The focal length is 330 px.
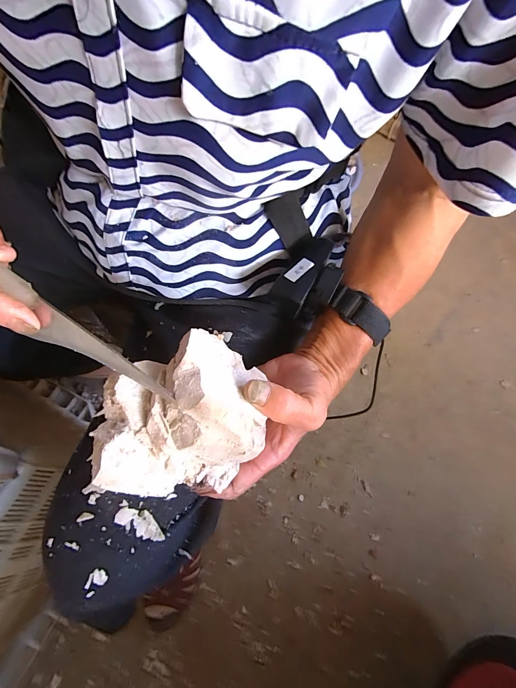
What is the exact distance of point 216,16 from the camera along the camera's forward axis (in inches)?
5.13

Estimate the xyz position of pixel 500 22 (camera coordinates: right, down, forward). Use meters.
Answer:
(0.102, -0.135, 0.137)

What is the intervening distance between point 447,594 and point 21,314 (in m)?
0.75

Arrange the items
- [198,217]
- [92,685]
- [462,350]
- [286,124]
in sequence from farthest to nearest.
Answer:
1. [462,350]
2. [92,685]
3. [198,217]
4. [286,124]

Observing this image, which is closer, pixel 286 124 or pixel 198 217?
pixel 286 124

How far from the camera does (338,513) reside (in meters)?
0.62

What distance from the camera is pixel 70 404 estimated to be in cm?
65.3

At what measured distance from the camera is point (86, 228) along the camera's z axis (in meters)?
0.29

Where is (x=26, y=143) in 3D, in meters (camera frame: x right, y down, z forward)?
(-0.235, -0.204, 0.332)

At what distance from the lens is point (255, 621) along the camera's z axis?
1.791ft

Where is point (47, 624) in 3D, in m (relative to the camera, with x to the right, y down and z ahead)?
(-0.339, 0.453, 0.529)

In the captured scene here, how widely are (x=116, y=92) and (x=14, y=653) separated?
76.4 cm

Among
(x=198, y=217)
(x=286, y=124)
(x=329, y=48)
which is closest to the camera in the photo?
(x=329, y=48)

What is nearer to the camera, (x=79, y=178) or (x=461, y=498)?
(x=79, y=178)

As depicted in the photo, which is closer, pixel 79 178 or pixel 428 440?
pixel 79 178

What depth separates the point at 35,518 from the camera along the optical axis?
0.41 m

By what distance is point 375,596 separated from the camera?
56.9 centimetres

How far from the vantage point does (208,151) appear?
180 millimetres

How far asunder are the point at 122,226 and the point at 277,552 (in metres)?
0.59

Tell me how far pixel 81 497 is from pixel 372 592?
22.70 inches

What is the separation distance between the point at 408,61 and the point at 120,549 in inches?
12.51

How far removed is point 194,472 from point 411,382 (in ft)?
2.16

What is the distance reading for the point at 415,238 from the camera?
0.837ft
